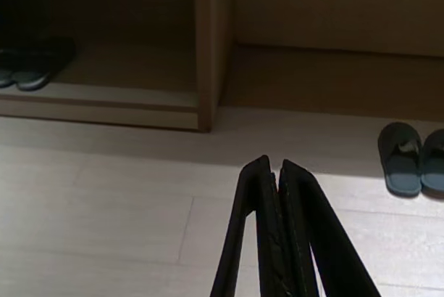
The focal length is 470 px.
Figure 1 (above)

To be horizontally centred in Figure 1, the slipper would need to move left.
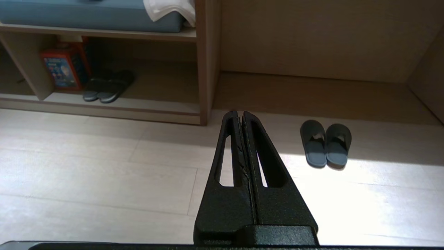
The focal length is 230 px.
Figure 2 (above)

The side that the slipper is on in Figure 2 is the right.
